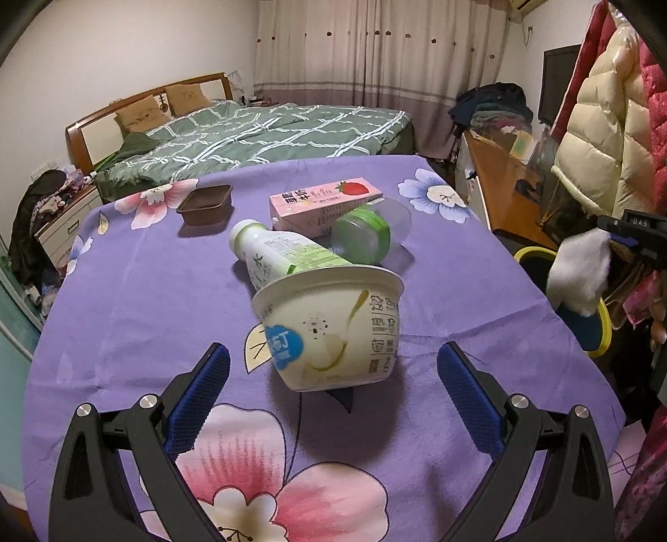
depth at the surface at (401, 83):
2.258 m
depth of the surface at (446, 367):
0.103 m
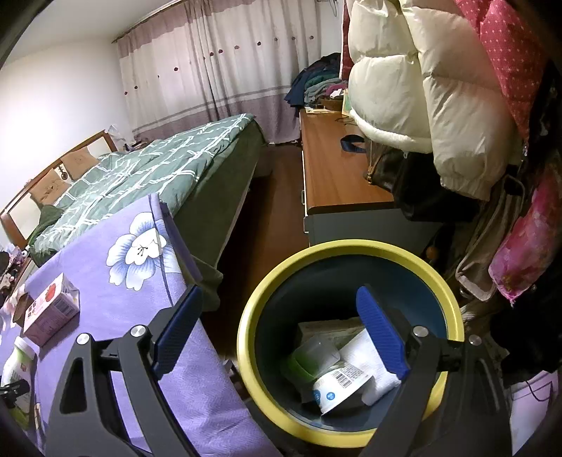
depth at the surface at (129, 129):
2.513 m
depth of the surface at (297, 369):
0.251 m
